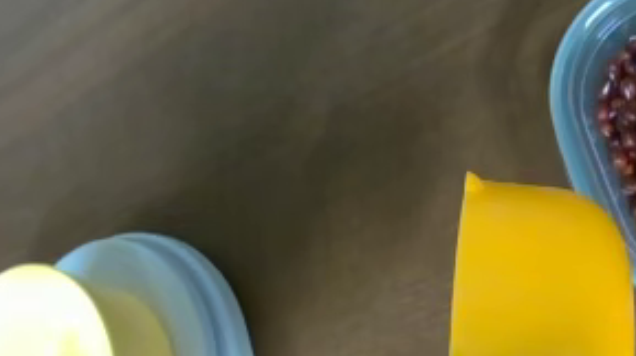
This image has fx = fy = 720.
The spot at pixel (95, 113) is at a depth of 19.4 inches.
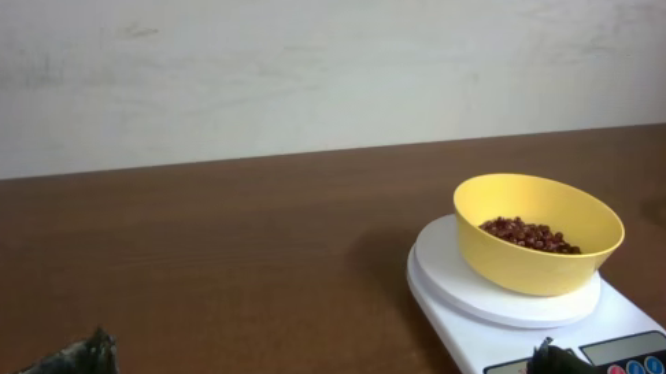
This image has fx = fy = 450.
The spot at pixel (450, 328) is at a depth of 12.1 inches.
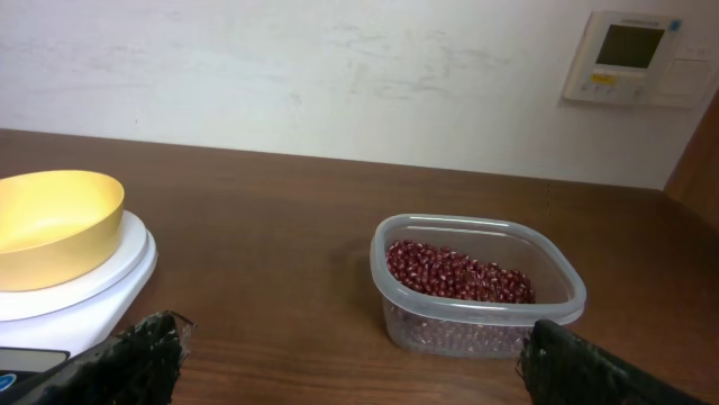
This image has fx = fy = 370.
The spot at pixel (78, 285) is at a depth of 10.8 inches.
